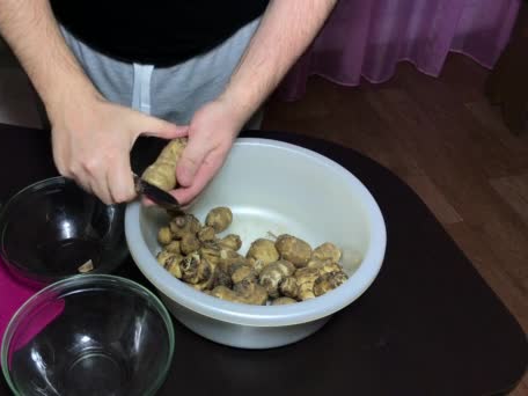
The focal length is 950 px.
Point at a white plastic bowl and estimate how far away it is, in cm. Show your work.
Pixel: (273, 210)
Edge pixels: (155, 286), (371, 196)
Size in the image = √((371 - 155)² + (286 - 196)²) = 234 px
Actual size ≈ 33.3 cm
Distance = focal length · actual size / size in the image = 950 · 33.3 / 234 = 135.2 cm
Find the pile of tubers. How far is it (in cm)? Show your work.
Pixel: (249, 271)
Edge pixels: (159, 241), (344, 280)
Size in the image = √((344 - 159)² + (280 - 241)²) = 189 px
Actual size ≈ 25.7 cm
Distance = focal length · actual size / size in the image = 950 · 25.7 / 189 = 129.2 cm
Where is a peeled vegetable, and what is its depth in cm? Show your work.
Pixel: (166, 166)
Edge pixels: (155, 184), (181, 138)
Size in the image = √((181 - 155)² + (184 - 138)²) = 53 px
Actual size ≈ 7.2 cm
Distance = focal length · actual size / size in the image = 950 · 7.2 / 53 = 129.1 cm
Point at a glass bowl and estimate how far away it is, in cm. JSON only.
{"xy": [58, 233], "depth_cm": 138.1}
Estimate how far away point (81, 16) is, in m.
1.501
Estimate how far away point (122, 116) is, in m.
1.275
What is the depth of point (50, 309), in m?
1.264
